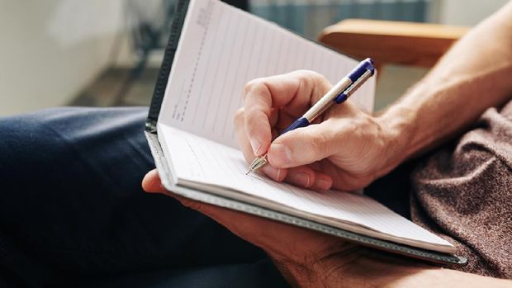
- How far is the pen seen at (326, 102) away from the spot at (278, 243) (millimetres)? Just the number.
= 105
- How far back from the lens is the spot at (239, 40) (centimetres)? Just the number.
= 57.4
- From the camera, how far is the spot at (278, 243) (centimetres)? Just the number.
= 48.3
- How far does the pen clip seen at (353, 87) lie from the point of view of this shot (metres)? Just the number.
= 0.519
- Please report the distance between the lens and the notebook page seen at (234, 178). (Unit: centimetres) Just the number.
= 44.6
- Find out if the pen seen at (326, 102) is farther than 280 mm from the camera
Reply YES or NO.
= YES.
